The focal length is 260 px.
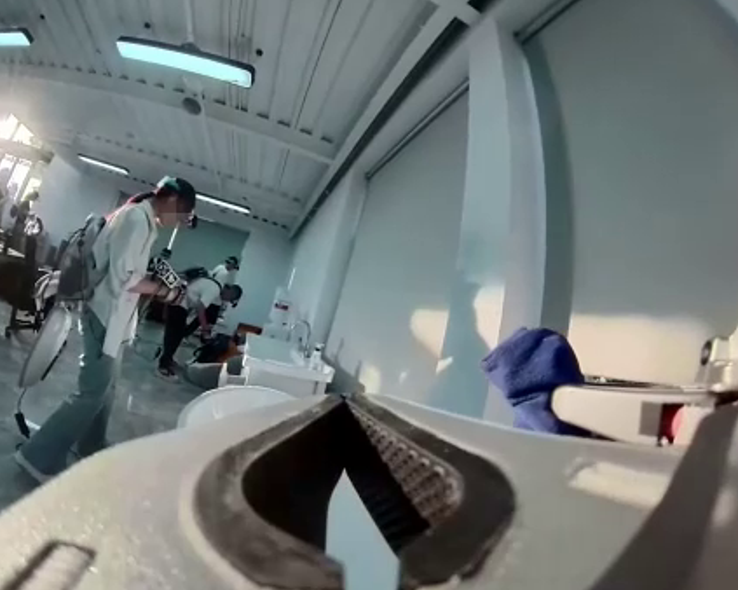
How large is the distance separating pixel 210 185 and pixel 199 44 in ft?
7.959

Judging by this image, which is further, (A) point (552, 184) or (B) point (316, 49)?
(B) point (316, 49)

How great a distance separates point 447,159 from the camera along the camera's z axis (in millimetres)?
1310

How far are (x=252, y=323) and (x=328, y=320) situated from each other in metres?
2.117

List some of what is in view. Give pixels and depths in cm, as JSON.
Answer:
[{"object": "cloth", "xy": [534, 372], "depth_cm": 17.1}]

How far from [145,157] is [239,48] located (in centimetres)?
279.2

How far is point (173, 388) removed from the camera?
2251mm

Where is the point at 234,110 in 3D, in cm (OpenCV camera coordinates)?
(-128.9, -179.0, 200.8)

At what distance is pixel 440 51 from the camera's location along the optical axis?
1178 millimetres

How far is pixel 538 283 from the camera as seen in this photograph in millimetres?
707

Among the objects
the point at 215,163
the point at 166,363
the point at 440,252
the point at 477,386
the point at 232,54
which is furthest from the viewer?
the point at 215,163

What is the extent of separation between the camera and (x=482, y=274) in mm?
727

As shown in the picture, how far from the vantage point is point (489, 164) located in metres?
0.777

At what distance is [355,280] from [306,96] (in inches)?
63.85

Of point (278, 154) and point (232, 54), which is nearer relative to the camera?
point (232, 54)

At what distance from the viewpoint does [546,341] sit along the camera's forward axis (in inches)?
6.98

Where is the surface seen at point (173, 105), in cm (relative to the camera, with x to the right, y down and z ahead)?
(-186.5, -181.3, 175.9)

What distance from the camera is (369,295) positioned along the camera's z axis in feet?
5.726
